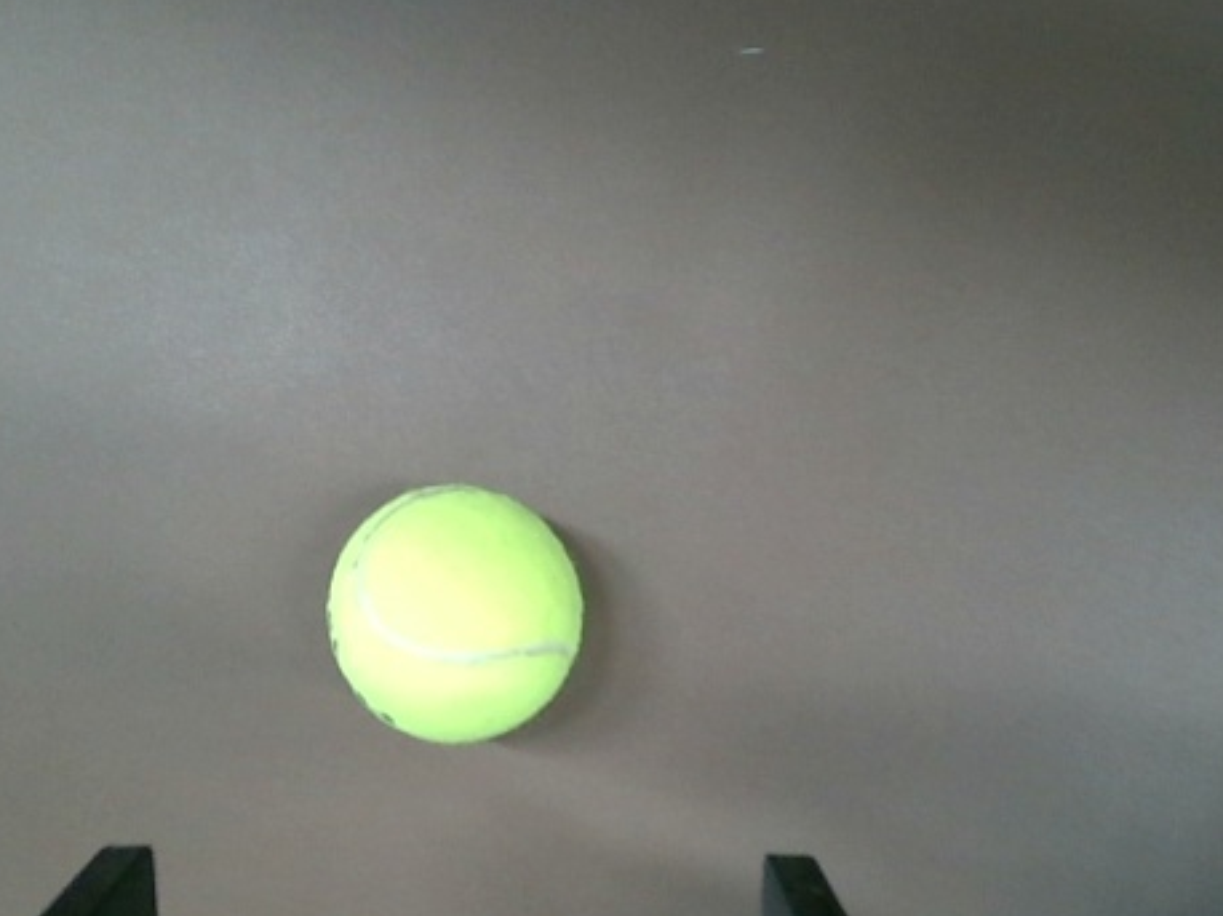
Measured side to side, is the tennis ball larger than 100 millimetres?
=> no
